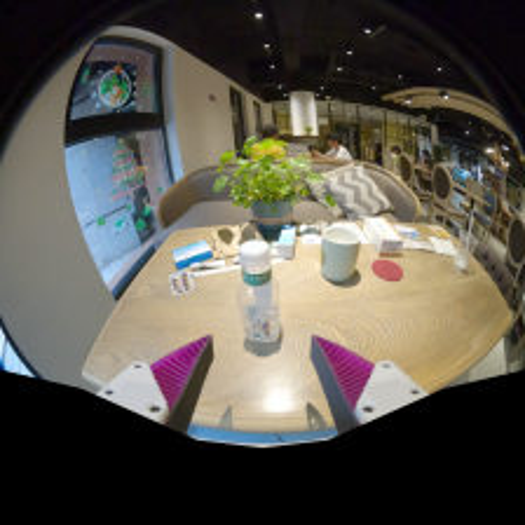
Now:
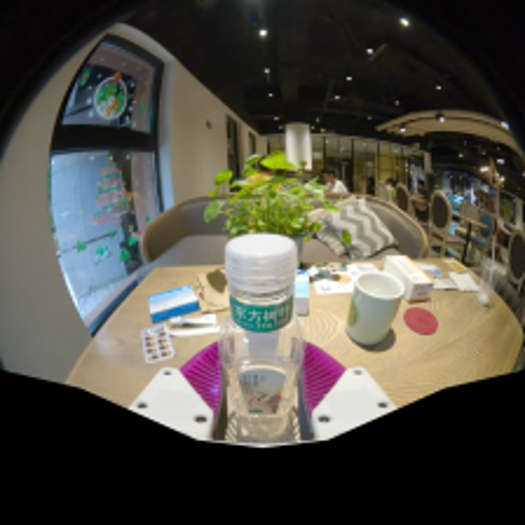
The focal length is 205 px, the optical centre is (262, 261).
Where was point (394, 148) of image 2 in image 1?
[401, 118]
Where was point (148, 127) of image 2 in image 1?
[154, 108]
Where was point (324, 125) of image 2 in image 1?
[329, 93]
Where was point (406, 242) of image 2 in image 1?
[401, 208]
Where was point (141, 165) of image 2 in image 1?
[150, 142]
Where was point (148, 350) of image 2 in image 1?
[175, 288]
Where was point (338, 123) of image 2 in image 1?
[343, 91]
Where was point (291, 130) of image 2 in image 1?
[296, 97]
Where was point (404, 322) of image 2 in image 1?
[371, 269]
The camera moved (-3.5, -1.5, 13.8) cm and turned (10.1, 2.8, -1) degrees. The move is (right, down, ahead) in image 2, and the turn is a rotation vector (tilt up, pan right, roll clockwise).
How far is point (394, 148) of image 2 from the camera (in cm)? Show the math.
In image 1: (401, 118)
Lens distortion: too large to triangulate
Depth by eye ≈ 489.3 cm
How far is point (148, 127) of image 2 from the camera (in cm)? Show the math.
In image 1: (154, 108)
Lens distortion: too large to triangulate
Depth by eye ≈ 121.3 cm
